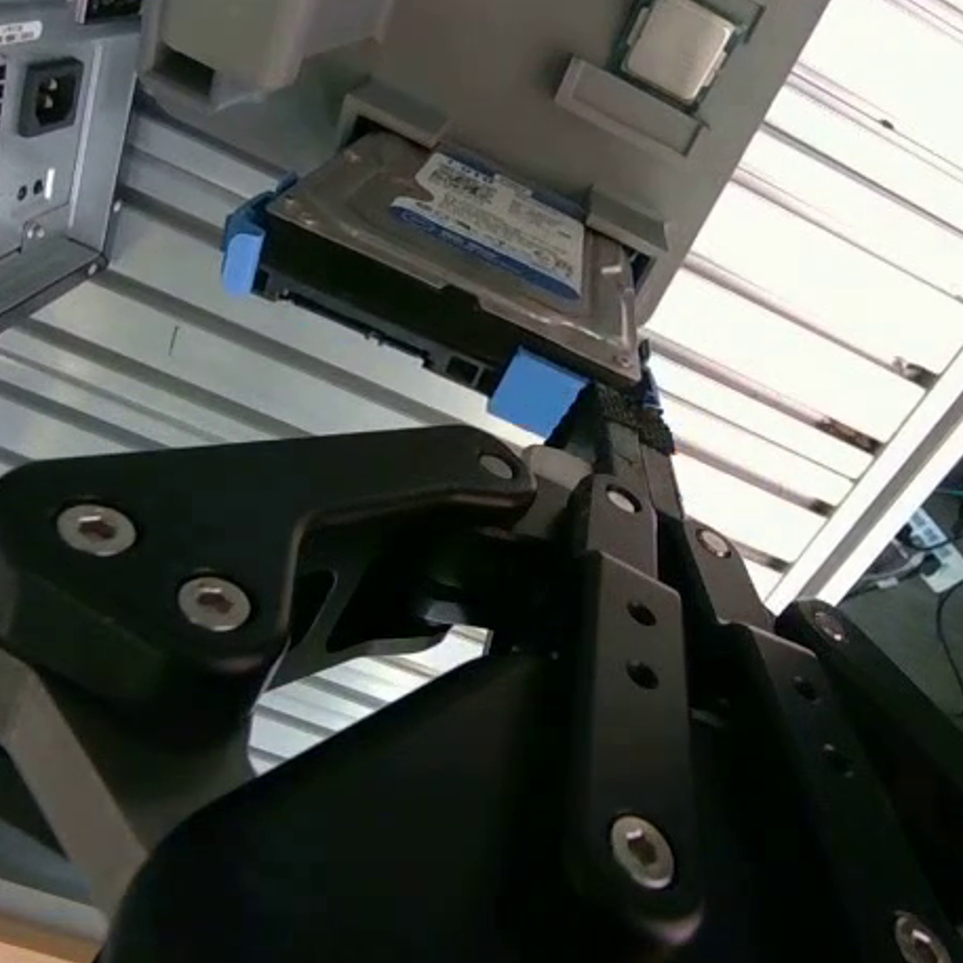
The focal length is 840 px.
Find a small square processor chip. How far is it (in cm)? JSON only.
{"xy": [688, 32], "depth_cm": 29.4}
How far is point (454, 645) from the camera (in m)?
0.47
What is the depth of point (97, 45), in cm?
30.3
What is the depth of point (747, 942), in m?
0.07
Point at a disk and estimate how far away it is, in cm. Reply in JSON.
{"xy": [460, 247], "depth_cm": 23.0}
